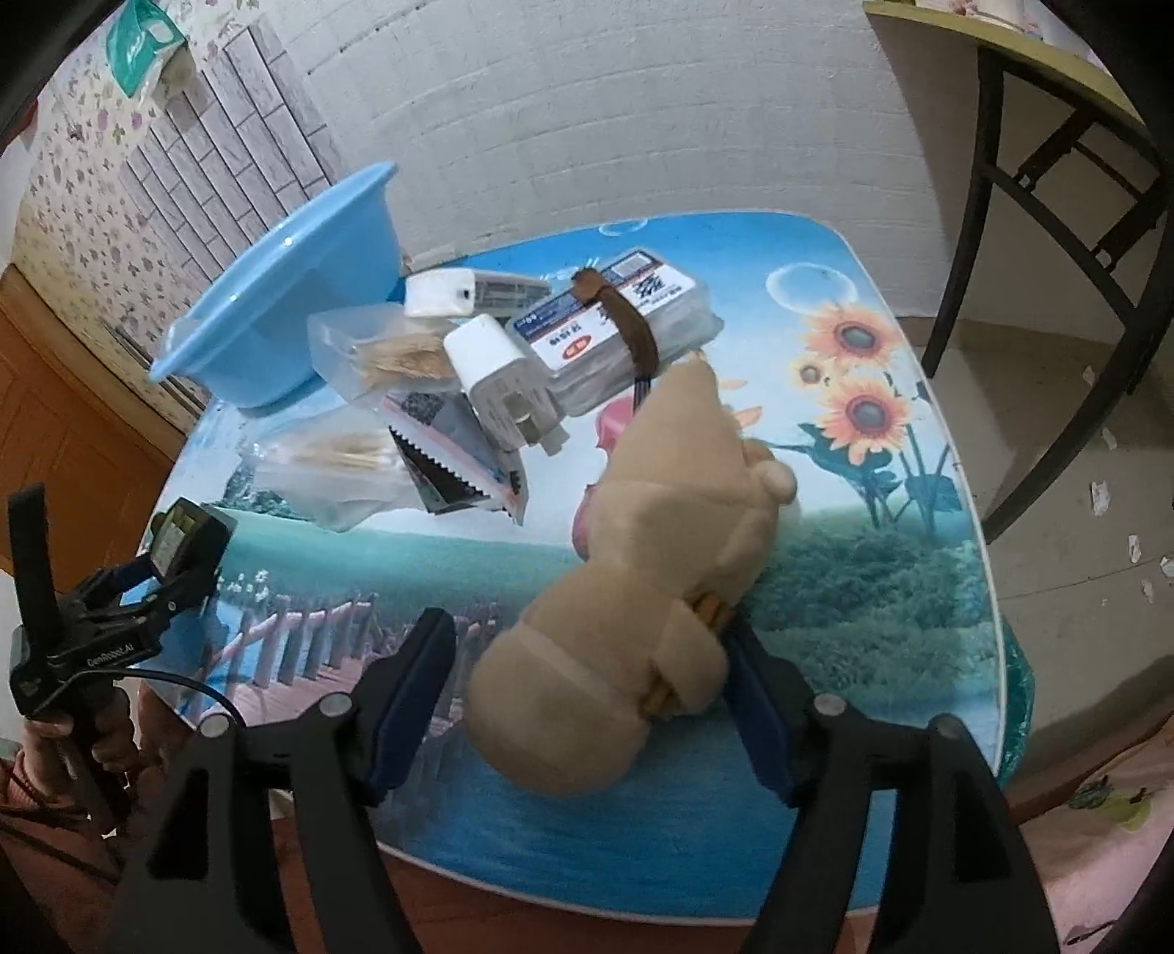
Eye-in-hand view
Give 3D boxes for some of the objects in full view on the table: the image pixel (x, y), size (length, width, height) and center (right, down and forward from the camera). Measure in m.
- beige plush toy: [683, 514]; [0.109, 0.044, 0.045]; [0.019, 0.029, 0.107] m

